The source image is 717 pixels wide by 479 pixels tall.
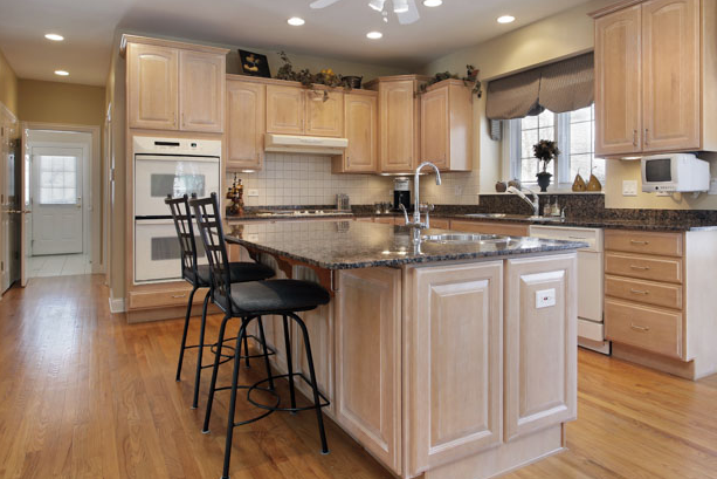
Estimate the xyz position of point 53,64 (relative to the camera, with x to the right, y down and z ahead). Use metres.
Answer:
(-3.59, -2.07, 6.06)

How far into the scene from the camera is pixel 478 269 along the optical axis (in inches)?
72.3

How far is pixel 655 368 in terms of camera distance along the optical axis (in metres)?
3.14

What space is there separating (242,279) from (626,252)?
2398 millimetres

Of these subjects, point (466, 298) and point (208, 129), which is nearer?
point (466, 298)

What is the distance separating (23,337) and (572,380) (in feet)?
12.9

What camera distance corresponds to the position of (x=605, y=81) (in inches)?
139

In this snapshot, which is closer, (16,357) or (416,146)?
(16,357)

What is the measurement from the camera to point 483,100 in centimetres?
519

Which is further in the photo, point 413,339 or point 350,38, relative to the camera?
point 350,38

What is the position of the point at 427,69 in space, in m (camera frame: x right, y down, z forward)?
(0.84, -2.06, 6.04)

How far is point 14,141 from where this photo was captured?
6.41m

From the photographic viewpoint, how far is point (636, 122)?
10.9 feet

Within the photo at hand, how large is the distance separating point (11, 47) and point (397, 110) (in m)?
4.09

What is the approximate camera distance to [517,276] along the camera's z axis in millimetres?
1936

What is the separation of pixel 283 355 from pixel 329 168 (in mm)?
3229

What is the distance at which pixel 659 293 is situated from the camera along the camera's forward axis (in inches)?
119

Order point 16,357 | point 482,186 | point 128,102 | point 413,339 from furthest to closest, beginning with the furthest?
point 482,186 → point 128,102 → point 16,357 → point 413,339

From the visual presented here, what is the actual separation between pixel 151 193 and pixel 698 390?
417cm

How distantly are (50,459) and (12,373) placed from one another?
1356 mm

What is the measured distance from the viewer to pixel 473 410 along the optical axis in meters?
1.87

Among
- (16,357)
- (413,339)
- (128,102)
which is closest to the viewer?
(413,339)

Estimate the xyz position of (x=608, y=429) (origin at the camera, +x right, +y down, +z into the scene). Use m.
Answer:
(1.14, 0.86, 2.33)
